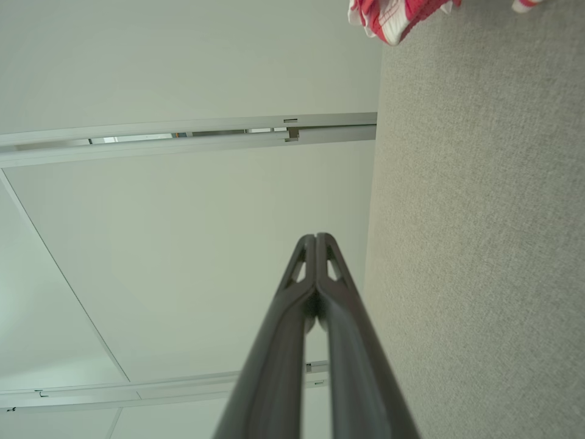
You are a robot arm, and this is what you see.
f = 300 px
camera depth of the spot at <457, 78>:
0.215 metres.
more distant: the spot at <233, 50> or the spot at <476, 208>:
The spot at <233, 50>.
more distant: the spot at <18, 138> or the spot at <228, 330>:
The spot at <228, 330>.
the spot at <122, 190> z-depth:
0.836 metres.
